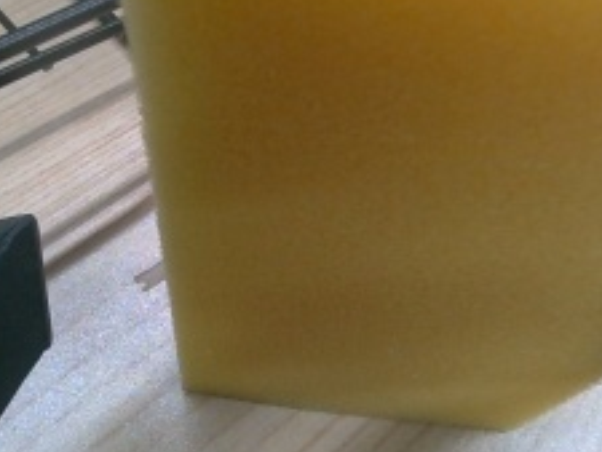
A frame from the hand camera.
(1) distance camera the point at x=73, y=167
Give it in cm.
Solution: Close to 14.4 cm.
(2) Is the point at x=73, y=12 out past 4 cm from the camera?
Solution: yep
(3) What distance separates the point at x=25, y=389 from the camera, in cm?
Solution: The point at x=25, y=389 sits about 11.6 cm away.
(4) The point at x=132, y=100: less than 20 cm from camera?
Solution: yep
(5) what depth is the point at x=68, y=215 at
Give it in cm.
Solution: It's about 13.7 cm away.
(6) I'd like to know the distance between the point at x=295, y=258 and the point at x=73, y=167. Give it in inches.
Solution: Roughly 4.1 in in a straight line.
